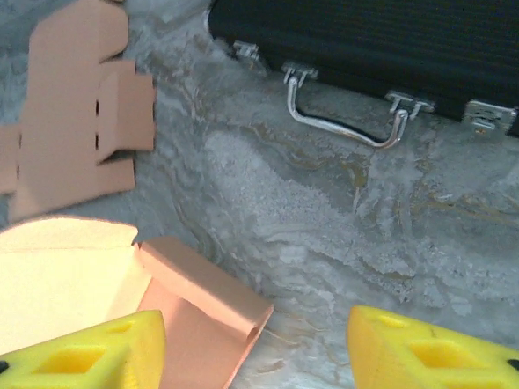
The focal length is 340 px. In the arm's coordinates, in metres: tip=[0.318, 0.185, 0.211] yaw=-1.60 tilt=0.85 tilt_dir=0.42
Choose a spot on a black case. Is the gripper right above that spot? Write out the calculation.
Black case: pixel (449, 45)
Spot straight below the gripper: (370, 308)
Error right in the picture ≈ 0.077 m
Error up in the picture ≈ 0.154 m
Picture right, in the arm's axes = (cos(yaw), sin(yaw)) = (cos(-1.60), sin(-1.60)) = (-0.029, -1.000)
Picture up, in the arm's axes = (-sin(yaw), cos(yaw)) = (1.000, -0.029)
Move = error right * picture right + error up * picture up = 0.077 * (-0.029, -1.000) + 0.154 * (1.000, -0.029) = (0.152, -0.081) m
Target = tip + move = (0.318, 0.185) + (0.152, -0.081) = (0.470, 0.104) m
Distance to move = sqrt(0.152^2 + (-0.081)^2) = 0.172 m
Lined up (within 0.02 m)? 0.172 >= 0.02, so no
